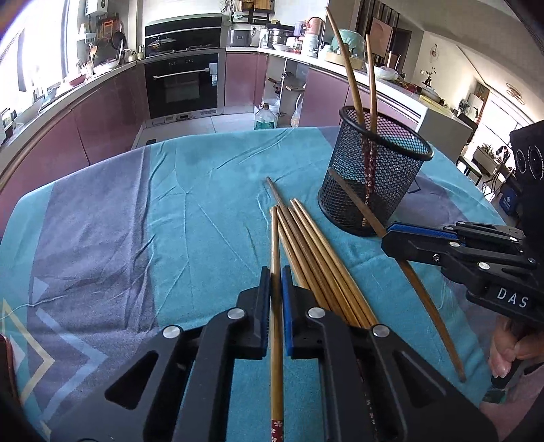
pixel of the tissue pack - Not in view.
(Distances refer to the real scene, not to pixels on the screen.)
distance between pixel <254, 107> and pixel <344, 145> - 223.1 cm.
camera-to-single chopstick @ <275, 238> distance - 14.9 cm.
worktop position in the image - <170, 217>
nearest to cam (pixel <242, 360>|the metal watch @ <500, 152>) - Metal watch not visible.
